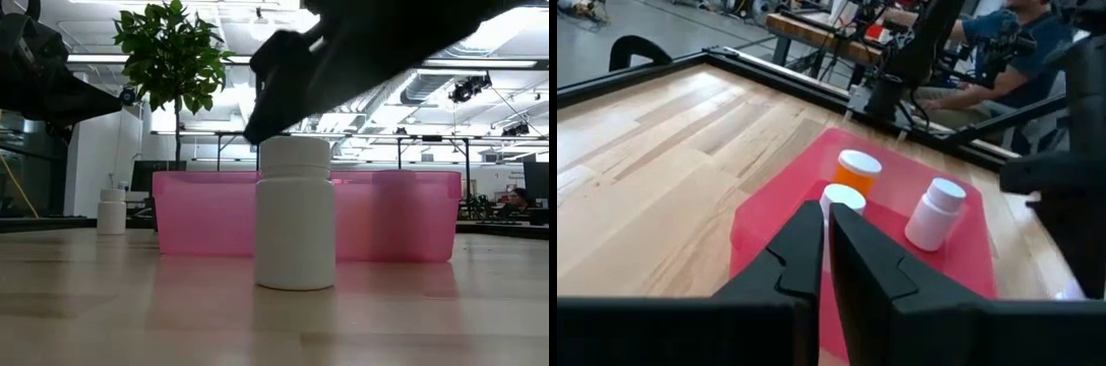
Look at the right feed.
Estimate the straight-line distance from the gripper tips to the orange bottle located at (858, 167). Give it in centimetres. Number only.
28.1
